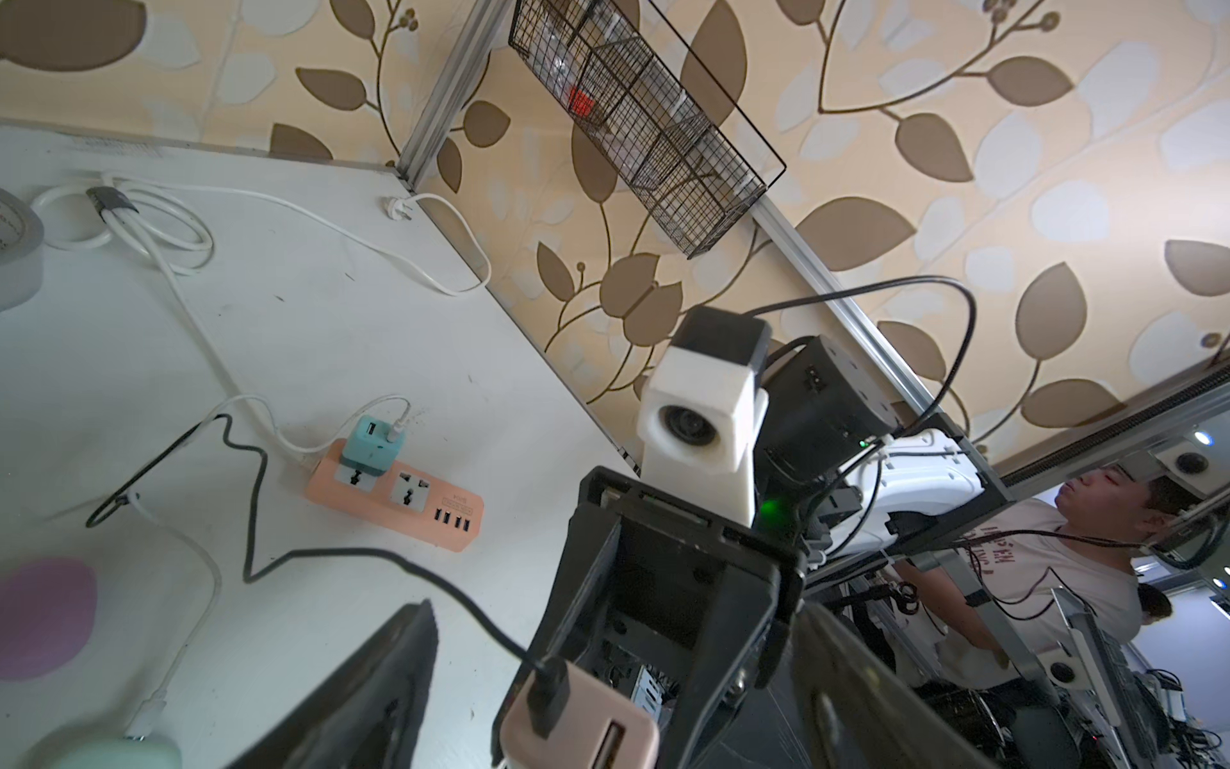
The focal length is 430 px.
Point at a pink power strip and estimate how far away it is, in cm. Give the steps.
Position in the image: (403, 500)
Edges: (318, 466), (479, 531)
Size in pixels = √((479 − 318)² + (531 − 466)²) = 174 px
Real size ≈ 15.7 cm
Distance = focal length × real size / size in pixels = 430 × 15.7 / 174 = 38.8 cm
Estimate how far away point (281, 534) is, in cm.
35.7
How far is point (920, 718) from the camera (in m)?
0.063
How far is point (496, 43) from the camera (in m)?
0.715
